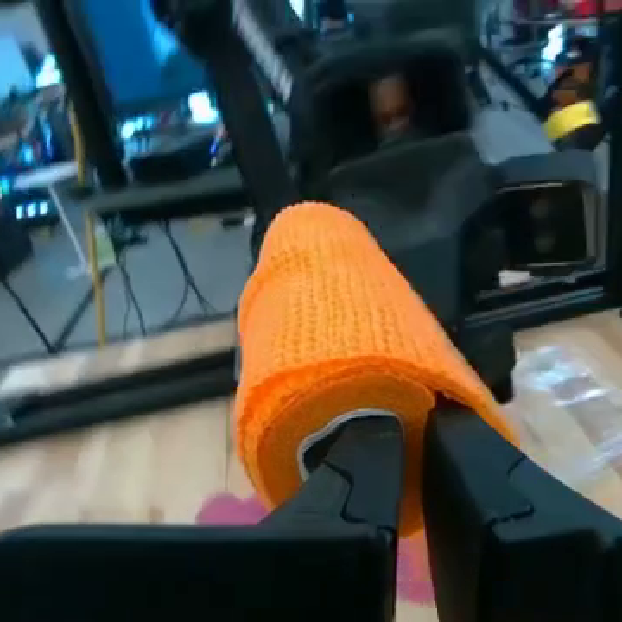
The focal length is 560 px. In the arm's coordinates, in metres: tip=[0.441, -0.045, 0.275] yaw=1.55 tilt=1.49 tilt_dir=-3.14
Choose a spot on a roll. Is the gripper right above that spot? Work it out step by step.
Roll: pixel (344, 342)
Where the gripper would land: (410, 413)
Error right in the image ~ -0.008 m
Error up in the image ~ -0.005 m (measured in the arm's xy plane; from this camera angle, the point appears above the landing spot)
Image right, in the arm's axes = (cos(yaw), sin(yaw)) = (cos(1.55), sin(1.55)) = (0.021, 1.000)
Image up, in the arm's axes = (-sin(yaw), cos(yaw)) = (-1.000, 0.021)
Move = error right * image right + error up * image up = -0.008 * (0.021, 1.000) + (-0.005) * (-1.000, 0.021) = (0.005, -0.008) m
Goal = tip + move = (0.441, -0.045) + (0.005, -0.008) = (0.446, -0.053) m
Distance to move = sqrt(0.005**2 + (-0.008)**2) = 0.009 m
Lined up (within 0.02 m)? 0.009 < 0.02, so yes
